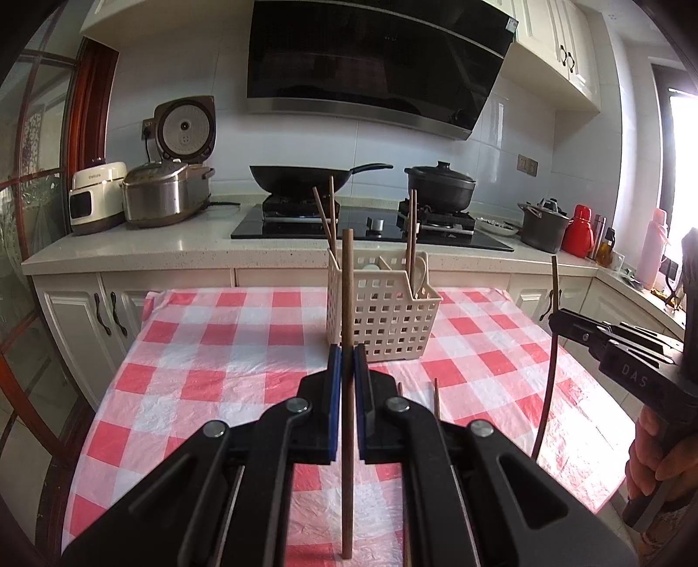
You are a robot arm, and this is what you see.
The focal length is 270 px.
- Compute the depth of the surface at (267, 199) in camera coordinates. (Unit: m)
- 0.702 m.
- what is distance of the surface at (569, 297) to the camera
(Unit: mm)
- 821 mm.
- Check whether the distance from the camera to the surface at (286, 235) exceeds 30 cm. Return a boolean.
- True
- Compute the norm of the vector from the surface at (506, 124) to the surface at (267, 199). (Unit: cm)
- 124.3 cm.
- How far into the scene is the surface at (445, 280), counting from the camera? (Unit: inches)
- 24.9 in.
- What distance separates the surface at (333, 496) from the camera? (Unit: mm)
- 197 mm.
